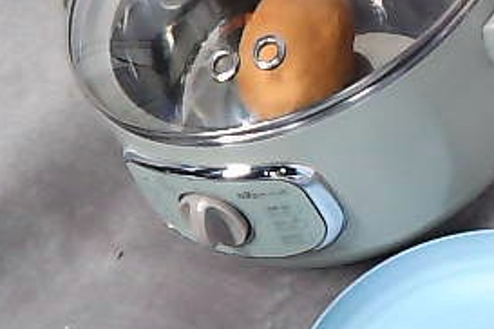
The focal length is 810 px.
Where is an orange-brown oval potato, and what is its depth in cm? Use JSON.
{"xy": [294, 40], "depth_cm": 42.7}
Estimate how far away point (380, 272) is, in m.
0.431
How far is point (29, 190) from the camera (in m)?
0.617
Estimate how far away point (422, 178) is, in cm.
39.6
